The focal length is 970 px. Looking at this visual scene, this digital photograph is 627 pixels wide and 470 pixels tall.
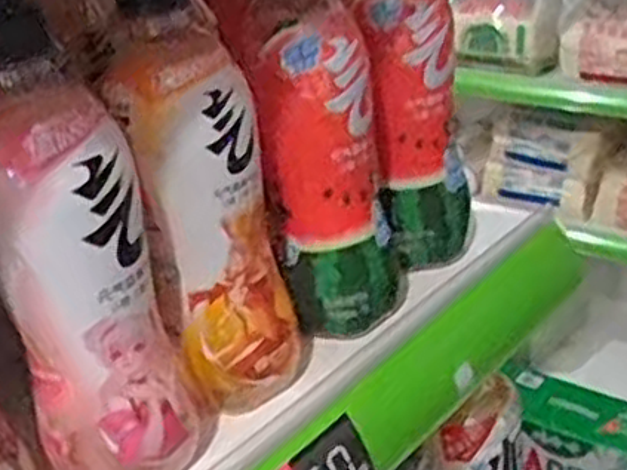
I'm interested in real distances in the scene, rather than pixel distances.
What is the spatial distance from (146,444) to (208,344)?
6.0cm

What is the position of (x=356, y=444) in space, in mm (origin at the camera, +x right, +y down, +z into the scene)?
(21, 101, 476)

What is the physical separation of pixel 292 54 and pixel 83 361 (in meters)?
0.17

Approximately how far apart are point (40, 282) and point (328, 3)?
19.6 cm

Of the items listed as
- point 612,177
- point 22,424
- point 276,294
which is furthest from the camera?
point 612,177

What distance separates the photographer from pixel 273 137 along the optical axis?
48.1 cm

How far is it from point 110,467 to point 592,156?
1.67 meters

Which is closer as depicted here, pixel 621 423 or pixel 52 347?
pixel 52 347

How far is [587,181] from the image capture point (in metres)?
2.00

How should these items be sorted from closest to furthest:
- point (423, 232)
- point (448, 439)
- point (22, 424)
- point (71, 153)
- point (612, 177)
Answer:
point (71, 153) < point (22, 424) < point (423, 232) < point (448, 439) < point (612, 177)

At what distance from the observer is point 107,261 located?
38.7 cm

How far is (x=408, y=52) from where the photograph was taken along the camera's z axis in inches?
20.38

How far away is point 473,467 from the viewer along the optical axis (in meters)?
0.66

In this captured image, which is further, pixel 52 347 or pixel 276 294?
pixel 276 294

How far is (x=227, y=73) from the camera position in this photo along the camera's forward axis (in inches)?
16.49

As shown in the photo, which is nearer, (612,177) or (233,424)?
(233,424)

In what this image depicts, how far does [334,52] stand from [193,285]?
12.7cm

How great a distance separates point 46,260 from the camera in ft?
1.24

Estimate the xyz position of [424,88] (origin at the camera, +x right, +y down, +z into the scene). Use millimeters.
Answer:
(61, -80, 526)

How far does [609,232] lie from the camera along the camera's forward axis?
2005 millimetres

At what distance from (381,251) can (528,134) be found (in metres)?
1.59

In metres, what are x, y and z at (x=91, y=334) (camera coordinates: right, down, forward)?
(-0.089, 0.039, 0.394)

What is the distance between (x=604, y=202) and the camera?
1983 mm
